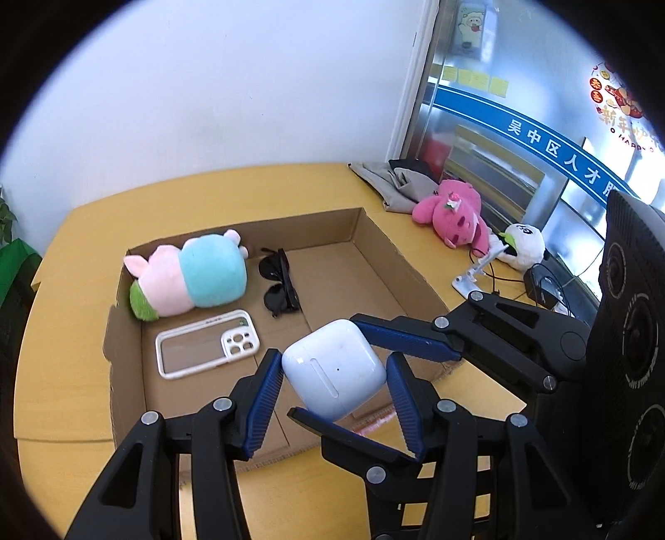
[request] distance camera the cardboard box @ (376, 245)
I need it in inches.
[reply] 17.7
[request] How distant is pixel (466, 448) from the cardboard box @ (376, 245) (inches)?
[reply] 16.4
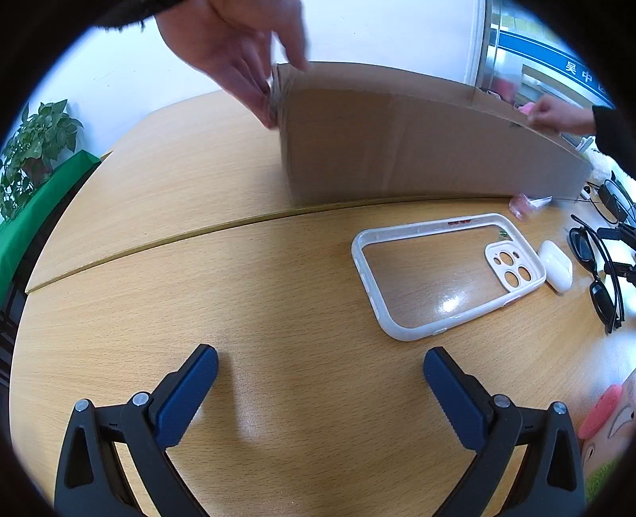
[request] distance camera pixel (371, 395)
I need it in inches.
[reply] 4.0
[request] How distant is pixel (371, 395) from pixel (399, 310) (inches)?
[reply] 1.9
